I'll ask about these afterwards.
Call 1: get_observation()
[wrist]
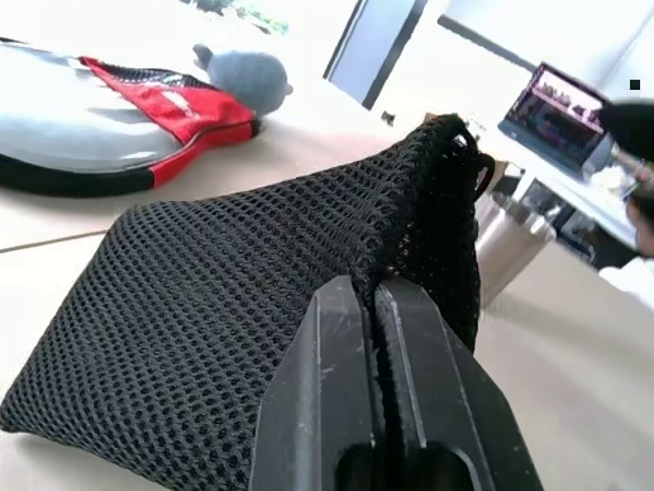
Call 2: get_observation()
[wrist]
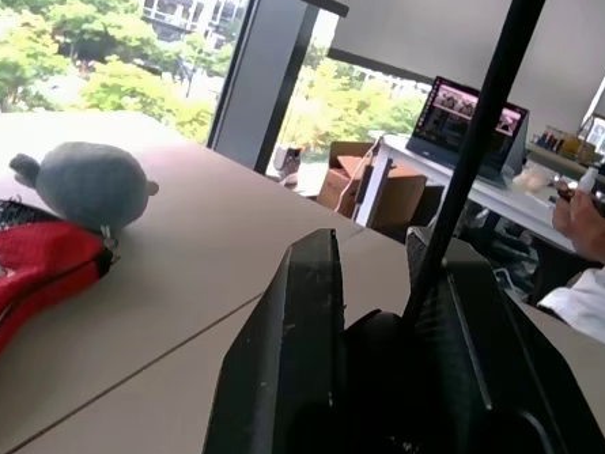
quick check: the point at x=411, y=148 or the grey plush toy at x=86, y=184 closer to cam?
the grey plush toy at x=86, y=184
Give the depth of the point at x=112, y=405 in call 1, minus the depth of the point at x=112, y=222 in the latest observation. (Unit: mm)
-279 millimeters
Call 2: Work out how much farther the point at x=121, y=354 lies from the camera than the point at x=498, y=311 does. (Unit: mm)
246 millimeters
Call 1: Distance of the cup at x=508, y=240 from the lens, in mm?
370 millimeters
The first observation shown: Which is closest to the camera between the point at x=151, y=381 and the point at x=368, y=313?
the point at x=368, y=313
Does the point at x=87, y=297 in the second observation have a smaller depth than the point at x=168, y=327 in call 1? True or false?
false
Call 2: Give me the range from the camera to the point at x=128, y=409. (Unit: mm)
282 millimeters
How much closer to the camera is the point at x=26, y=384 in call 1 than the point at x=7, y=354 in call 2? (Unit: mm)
137 millimeters
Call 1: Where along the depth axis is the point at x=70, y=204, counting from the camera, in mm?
270 millimeters
